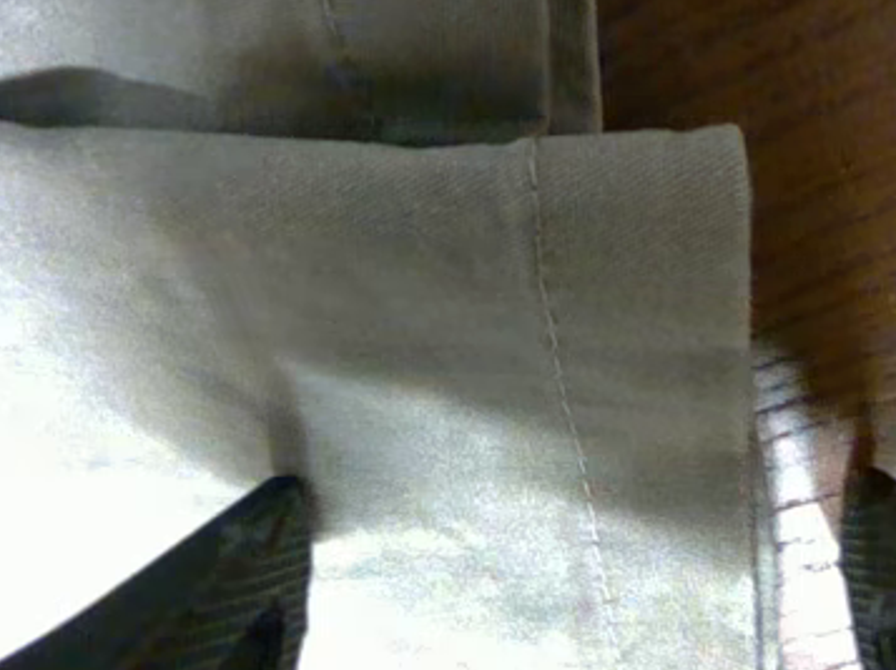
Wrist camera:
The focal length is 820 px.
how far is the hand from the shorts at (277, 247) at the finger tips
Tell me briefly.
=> The shorts at (277, 247) lies roughly 47 mm from the fingertips.
